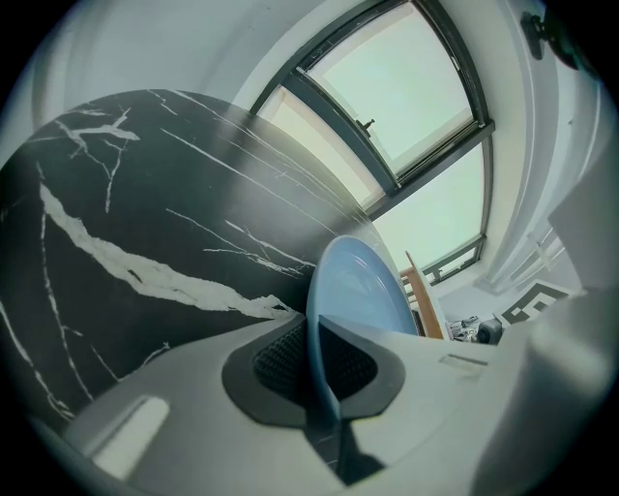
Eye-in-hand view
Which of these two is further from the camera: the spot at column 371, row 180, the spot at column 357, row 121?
the spot at column 371, row 180

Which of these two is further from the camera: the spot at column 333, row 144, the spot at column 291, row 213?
the spot at column 333, row 144

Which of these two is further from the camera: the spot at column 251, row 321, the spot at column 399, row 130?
the spot at column 399, row 130

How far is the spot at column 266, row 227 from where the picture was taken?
around 0.143 meters

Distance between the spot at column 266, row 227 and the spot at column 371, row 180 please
around 0.915 meters

